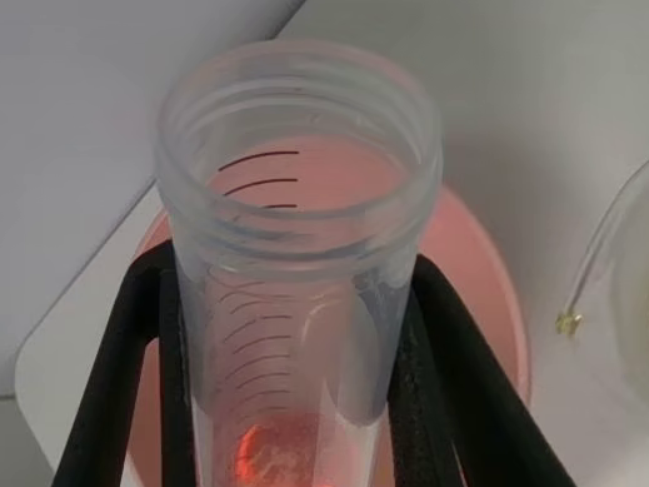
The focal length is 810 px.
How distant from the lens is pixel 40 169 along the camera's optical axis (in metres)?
0.322

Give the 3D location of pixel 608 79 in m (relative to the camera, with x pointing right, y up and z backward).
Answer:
(0.098, 0.057, -0.302)

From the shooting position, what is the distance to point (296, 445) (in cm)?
11.7

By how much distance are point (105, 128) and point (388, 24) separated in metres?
0.124

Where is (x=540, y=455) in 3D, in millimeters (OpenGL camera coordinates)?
(22, -22, -86)

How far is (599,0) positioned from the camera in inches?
12.05

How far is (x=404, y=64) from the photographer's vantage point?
13.28 inches

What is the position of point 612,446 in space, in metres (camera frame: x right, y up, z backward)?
(0.099, -0.071, -0.292)

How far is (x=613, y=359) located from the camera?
0.960ft

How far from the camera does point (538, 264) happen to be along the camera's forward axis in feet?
1.005

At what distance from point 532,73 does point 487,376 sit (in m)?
0.236

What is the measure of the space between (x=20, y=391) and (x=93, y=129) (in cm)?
16.5

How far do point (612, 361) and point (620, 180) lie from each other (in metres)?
0.063

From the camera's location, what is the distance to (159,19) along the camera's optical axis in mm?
309

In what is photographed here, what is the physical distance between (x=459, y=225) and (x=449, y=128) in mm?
92

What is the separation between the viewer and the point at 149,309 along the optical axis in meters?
0.113

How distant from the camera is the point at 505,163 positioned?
31.5 cm
